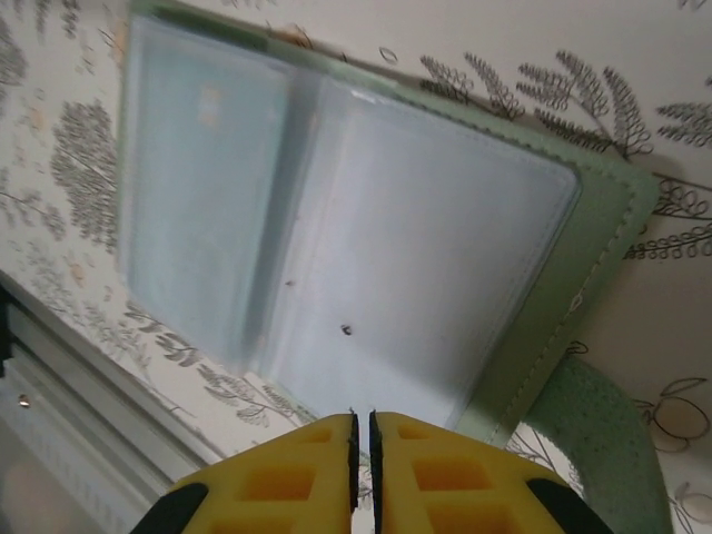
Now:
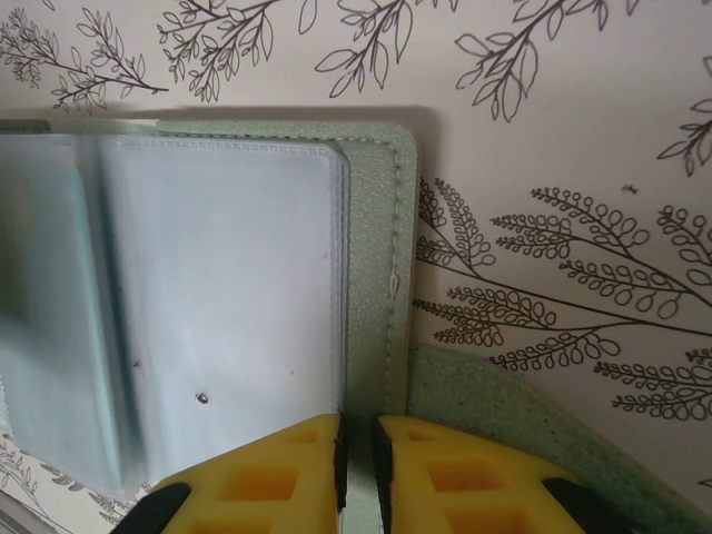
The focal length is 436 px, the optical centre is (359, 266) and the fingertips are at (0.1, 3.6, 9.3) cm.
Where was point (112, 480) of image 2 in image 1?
[230, 354]
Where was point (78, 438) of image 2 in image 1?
[204, 312]
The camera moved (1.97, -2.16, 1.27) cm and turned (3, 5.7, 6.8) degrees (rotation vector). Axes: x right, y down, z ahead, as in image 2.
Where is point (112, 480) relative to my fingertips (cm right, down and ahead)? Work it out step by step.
In image 1: (230, 354)
Lens distortion: small
Corrected for the turn = (230, 354) rotated by (-3, -5.7, -6.8) degrees = (193, 400)
Disparity in x = 193 - 112 = 81 px
Pixels from centre = 193 - 359 = -166 px
Depth = (focal length · move right - pixels from centre · move ahead) / disparity = (436 · 1.97 - (-166) · 1.27) / 81 = (858.92 - (-210.82)) / 81 = 1069.74 / 81 = 13.2 cm
Right of the camera ≈ -7.6 cm
Down from the camera ≈ 6.6 cm
Offset = (right, down, depth) - fingertips = (-7.6, 6.6, 13.2) - (0.1, 3.6, 9.3) = (-7.7, 3.0, 3.9) cm
If I closed now, would that point be between the fingertips? no
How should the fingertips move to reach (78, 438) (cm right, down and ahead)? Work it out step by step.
In image 1: (204, 312)
Lens distortion: small
Corrected for the turn = (204, 312) rotated by (-3, -5.7, -6.8) degrees = (160, 359)
Disparity in x = 160 - 78 = 82 px
Pixels from centre = 160 - 359 = -199 px
Depth = (focal length · move right - pixels from centre · move ahead) / disparity = (436 · 1.97 - (-199) · 1.27) / 82 = (858.92 - (-252.73)) / 82 = 1111.65 / 82 = 13.6 cm
Right of the camera = (x - centre x) · depth / focal length = (78 - 359) · 13.6 / 436 = -8.8 cm
Down from the camera = (y - centre y) · depth / focal length = (438 - 266) · 13.6 / 436 = 5.4 cm
Offset = (right, down, depth) - fingertips = (-8.8, 5.4, 13.6) - (0.1, 3.6, 9.3) = (-8.9, 1.8, 4.3) cm
If I closed now, would that point be between the fingertips? no
